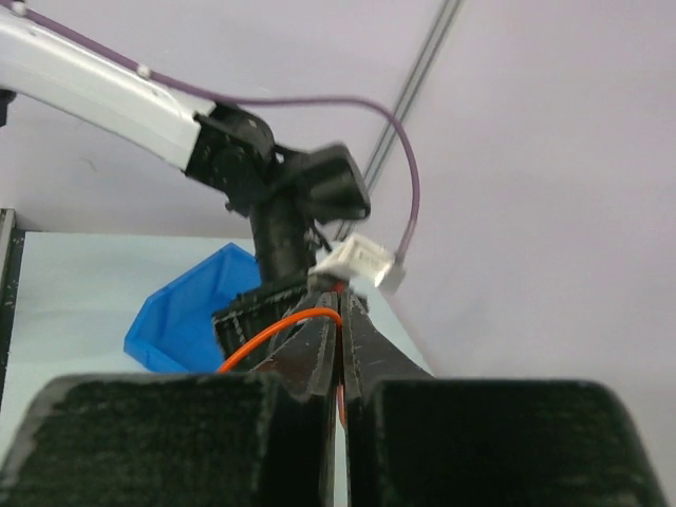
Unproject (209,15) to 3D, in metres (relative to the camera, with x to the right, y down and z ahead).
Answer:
(-0.218, -0.394, 0.669)

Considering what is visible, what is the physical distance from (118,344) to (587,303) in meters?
0.711

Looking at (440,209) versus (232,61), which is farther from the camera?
(440,209)

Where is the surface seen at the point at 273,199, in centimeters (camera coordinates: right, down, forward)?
(-6.5, -5.3, 38.7)

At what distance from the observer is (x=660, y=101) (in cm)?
53.0

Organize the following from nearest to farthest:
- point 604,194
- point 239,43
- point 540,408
point 540,408
point 604,194
point 239,43

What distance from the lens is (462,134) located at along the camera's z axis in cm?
79.6

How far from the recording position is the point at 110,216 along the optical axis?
0.833 meters

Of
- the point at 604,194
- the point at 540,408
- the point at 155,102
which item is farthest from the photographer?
the point at 604,194

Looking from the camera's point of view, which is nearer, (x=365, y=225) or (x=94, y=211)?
(x=94, y=211)

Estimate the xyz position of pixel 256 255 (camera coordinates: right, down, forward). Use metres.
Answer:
(-0.083, -0.001, 0.395)

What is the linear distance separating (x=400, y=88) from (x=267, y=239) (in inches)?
25.43

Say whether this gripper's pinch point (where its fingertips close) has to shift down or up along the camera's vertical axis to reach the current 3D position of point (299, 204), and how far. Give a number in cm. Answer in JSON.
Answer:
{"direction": "up", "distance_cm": 6.6}

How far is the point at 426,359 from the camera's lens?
87.4cm

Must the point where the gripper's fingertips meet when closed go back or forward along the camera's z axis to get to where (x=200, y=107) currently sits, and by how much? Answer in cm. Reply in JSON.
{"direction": "forward", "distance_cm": 20.6}

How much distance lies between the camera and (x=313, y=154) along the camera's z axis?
38.6 cm

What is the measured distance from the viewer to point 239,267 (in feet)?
2.473

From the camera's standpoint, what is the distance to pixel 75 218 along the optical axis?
80.7cm

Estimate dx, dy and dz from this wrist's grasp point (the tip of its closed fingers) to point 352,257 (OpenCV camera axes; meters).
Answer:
(0.009, -0.016, 0.189)

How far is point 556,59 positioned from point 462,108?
188 millimetres

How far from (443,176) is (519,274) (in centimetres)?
25.6

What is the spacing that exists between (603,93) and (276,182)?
1.662 feet

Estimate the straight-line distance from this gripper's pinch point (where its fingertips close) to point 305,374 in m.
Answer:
0.072

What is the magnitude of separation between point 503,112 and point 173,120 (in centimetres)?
58.5

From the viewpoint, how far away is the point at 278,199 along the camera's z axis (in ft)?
1.270

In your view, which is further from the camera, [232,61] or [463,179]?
[463,179]

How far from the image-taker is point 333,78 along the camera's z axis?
82.1cm
